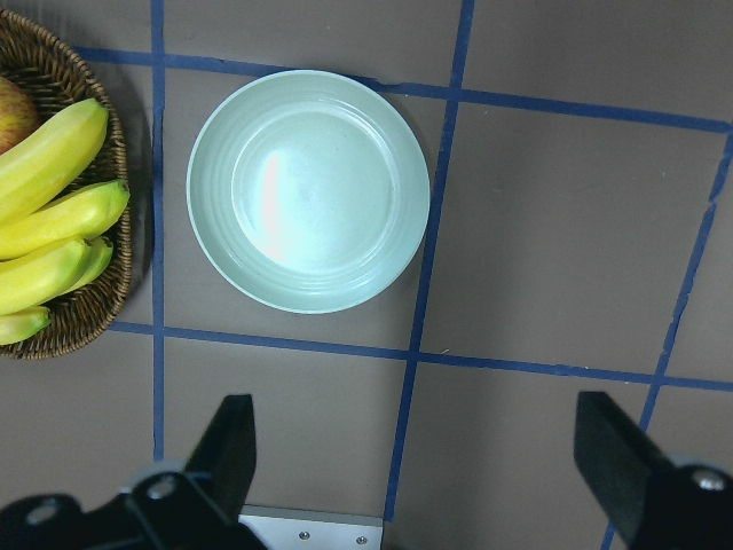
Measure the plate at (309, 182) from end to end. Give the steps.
Real span ≈ 19.6 cm
Edges: (308, 70), (308, 312)
Span in the image = 312 - 70 = 242 px
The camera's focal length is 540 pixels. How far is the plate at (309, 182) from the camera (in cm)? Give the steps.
Distance from the camera = focal length × real span / span in the image = 540 × 19.6 / 242 = 43.7 cm
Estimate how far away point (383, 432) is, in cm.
53.2
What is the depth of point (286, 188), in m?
0.449
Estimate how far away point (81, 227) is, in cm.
40.0
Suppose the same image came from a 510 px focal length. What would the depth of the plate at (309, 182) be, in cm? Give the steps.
Distance from the camera = focal length × real span / span in the image = 510 × 19.6 / 242 = 41.3 cm
